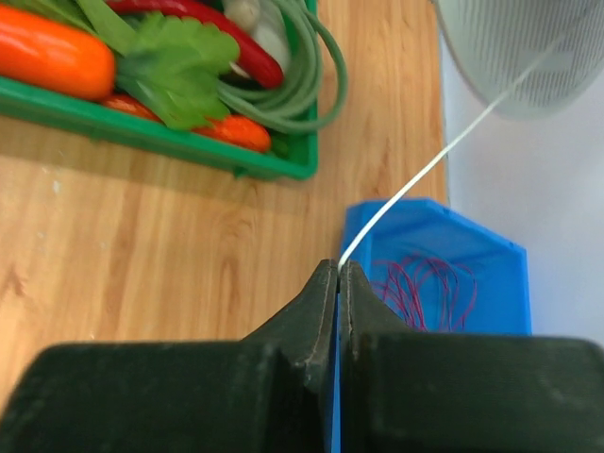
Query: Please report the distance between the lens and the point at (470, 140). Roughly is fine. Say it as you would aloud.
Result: sixty-three centimetres
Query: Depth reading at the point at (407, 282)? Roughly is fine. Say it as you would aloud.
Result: fifty-two centimetres
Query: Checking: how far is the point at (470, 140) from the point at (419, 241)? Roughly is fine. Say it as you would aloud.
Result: twenty-five centimetres
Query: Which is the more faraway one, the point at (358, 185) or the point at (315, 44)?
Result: the point at (358, 185)
